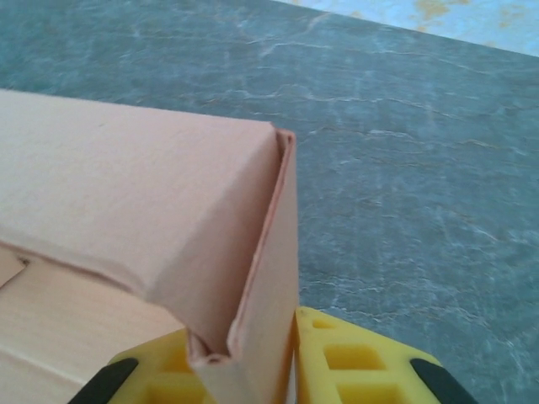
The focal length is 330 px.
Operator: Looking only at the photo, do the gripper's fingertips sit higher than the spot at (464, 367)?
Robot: yes
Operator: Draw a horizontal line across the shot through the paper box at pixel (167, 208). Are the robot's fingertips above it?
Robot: no
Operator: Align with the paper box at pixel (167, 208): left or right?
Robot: left
